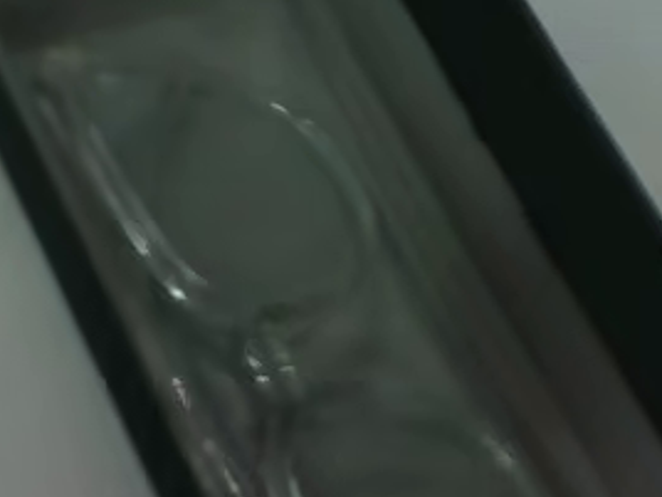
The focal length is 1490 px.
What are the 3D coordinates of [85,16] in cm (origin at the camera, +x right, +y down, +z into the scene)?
(-4.3, -4.0, 25.8)

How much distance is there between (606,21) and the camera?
12.86 inches

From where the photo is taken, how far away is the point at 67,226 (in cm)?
23.4

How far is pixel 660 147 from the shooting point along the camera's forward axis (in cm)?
31.5

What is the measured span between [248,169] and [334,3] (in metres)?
0.03

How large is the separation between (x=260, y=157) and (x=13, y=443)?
2.52 inches

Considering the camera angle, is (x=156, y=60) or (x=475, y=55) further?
(x=156, y=60)

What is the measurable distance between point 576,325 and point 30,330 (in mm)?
89

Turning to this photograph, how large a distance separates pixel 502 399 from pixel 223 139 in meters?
0.06

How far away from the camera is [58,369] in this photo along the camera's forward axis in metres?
0.24

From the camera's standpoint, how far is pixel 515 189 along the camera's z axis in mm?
201

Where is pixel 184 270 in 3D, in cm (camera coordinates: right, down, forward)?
(-2.4, 0.4, 23.9)

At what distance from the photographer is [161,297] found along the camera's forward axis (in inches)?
9.22

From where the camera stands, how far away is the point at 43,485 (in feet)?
0.75

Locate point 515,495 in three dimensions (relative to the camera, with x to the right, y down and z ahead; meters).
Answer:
(0.029, 0.039, 0.239)

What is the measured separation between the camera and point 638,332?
7.61 inches

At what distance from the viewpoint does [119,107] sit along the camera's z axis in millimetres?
250

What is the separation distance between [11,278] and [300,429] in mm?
54
